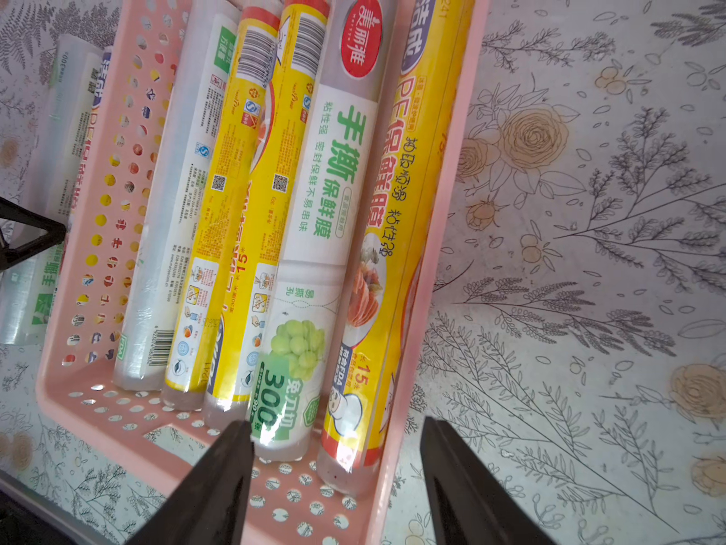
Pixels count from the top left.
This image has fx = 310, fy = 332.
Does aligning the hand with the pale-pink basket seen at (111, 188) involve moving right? nope
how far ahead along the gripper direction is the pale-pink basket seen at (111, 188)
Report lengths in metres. 0.180 m
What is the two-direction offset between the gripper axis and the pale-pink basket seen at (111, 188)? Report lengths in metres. 0.179 m to the left / 0.032 m up
